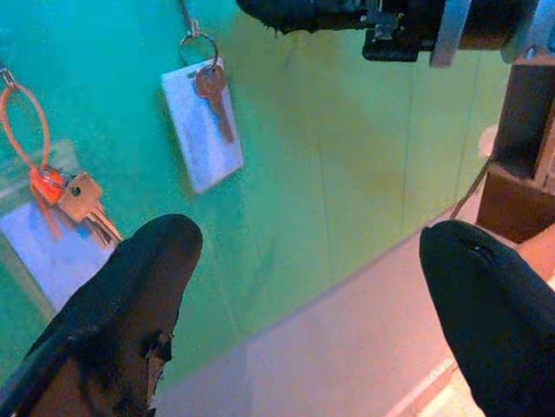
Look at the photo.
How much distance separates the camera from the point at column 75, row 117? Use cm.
Around 20 centimetres.
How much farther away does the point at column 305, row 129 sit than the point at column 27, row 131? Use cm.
11 centimetres behind.
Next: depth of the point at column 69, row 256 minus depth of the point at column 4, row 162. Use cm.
The point at column 69, row 256 is 3 centimetres farther back.
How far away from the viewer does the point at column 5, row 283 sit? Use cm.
That's 21 centimetres.
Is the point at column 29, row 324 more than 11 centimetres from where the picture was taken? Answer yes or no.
yes
